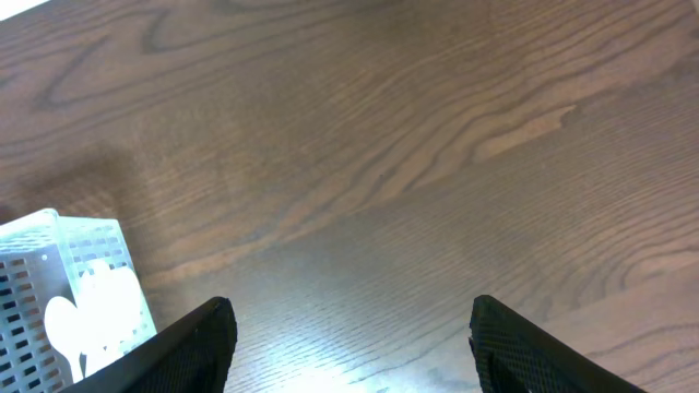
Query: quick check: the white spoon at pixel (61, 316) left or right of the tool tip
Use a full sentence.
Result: With respect to the fingers, the white spoon at pixel (61, 316) is located on the left.
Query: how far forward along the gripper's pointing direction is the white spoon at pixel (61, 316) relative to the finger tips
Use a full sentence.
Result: Along the gripper's pointing direction, the white spoon at pixel (61, 316) lies ahead of the fingertips by 8.1 inches.
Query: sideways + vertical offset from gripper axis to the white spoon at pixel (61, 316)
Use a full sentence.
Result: The in-plane displacement from the gripper axis to the white spoon at pixel (61, 316) amounts to 11.7 inches left and 7.7 inches down.
